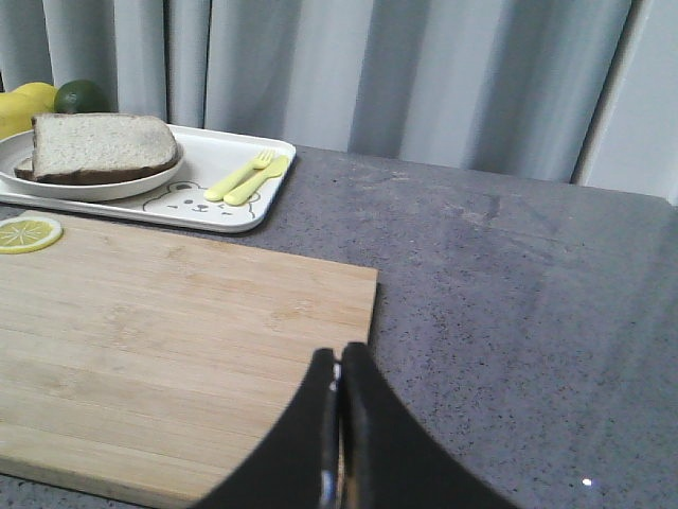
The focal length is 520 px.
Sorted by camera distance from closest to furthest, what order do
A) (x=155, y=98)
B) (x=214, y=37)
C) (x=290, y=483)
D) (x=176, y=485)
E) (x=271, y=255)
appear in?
(x=290, y=483) < (x=176, y=485) < (x=271, y=255) < (x=214, y=37) < (x=155, y=98)

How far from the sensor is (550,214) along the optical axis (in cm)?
64.5

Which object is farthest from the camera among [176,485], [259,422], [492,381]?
[492,381]

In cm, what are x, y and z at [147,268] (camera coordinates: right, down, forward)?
(-15.1, 2.1, 42.1)

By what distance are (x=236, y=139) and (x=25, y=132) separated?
0.252m

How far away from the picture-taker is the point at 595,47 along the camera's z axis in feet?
2.200

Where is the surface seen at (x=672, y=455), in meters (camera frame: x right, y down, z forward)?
(0.213, 0.135, 0.332)

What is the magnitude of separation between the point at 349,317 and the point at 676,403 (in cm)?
24.0

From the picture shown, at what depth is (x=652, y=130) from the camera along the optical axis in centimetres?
69.3

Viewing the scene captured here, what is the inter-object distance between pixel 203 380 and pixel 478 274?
0.287 metres

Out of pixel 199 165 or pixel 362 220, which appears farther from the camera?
pixel 199 165

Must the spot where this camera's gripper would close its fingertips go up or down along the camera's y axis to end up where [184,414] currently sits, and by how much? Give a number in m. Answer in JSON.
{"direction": "down", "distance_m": 0.066}

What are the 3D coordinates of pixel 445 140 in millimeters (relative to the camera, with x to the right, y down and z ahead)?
(160, -148, 762)

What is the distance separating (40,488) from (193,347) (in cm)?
11.2

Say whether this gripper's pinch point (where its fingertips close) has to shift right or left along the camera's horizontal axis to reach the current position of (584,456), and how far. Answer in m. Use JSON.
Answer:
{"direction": "right", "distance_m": 0.150}

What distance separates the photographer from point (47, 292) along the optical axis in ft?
1.253

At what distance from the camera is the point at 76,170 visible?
1.695 ft

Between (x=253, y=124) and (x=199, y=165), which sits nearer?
(x=199, y=165)

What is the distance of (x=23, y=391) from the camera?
0.991 feet

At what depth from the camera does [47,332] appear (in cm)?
34.6

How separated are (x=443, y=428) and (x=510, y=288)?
0.640 feet

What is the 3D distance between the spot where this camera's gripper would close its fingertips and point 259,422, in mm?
202

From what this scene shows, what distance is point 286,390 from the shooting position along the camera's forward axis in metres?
0.323

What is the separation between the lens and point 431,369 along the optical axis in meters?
0.378

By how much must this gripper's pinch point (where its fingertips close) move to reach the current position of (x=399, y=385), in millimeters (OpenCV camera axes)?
(41, 67, 243)

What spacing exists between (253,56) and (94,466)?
0.617m
